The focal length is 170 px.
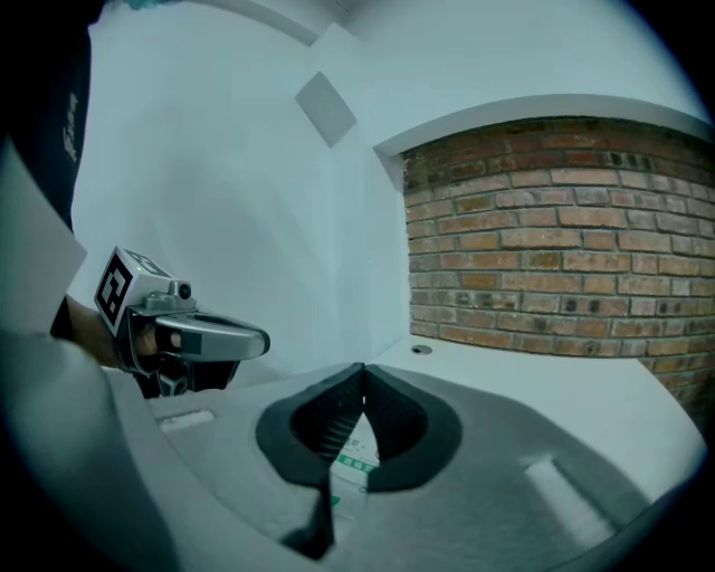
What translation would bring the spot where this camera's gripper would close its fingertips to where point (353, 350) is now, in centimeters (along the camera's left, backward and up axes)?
(2.4, -44.7, -17.2)

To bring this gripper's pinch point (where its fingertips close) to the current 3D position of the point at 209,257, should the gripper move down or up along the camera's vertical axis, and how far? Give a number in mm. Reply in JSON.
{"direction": "up", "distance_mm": 115}

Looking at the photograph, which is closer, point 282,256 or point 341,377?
point 341,377

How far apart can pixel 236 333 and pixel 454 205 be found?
2.016ft

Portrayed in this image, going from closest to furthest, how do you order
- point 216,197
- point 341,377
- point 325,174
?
point 341,377 < point 216,197 < point 325,174

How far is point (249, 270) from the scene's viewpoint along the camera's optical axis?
0.38 metres

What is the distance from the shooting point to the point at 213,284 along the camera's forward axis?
1.054ft

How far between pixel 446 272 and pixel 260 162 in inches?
25.74

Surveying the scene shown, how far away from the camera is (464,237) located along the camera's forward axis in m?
0.47

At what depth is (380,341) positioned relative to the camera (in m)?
0.52

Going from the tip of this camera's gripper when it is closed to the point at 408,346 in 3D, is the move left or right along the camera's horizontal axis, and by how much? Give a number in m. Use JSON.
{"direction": "right", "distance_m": 0.158}

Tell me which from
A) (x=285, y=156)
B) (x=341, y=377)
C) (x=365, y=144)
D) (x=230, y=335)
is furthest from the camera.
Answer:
(x=365, y=144)

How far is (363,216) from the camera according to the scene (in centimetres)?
46.8

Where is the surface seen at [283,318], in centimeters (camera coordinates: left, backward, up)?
(22.5, -44.9, -9.9)

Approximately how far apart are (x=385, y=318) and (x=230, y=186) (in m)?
0.58

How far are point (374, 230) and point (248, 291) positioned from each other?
38.7 centimetres

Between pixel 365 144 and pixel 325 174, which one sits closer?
pixel 365 144

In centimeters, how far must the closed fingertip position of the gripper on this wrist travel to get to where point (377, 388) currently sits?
2.4

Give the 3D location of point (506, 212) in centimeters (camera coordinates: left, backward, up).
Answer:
(-41.4, -37.8, 20.5)

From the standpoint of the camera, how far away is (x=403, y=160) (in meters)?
0.56

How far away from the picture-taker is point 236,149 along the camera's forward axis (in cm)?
31.8

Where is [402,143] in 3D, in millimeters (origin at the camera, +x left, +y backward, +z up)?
(-133, -457, 466)

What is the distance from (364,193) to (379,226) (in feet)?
0.35

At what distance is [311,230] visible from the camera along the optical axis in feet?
1.65

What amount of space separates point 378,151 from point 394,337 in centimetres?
65.8

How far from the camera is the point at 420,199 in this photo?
54.9cm

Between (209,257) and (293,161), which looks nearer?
(209,257)
